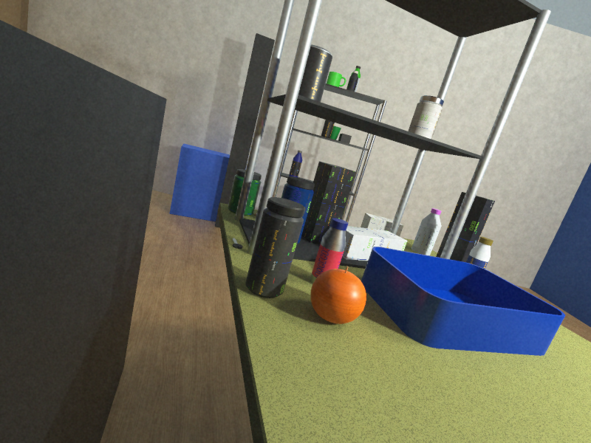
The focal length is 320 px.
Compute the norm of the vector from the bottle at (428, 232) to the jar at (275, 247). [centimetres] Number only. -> 72.1
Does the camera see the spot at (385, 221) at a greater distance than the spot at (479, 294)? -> yes
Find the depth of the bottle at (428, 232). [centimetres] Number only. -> 102.1
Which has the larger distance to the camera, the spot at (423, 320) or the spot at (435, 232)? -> spot at (435, 232)
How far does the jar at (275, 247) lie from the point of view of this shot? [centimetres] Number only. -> 46.2
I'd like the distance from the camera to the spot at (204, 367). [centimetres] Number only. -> 117.4
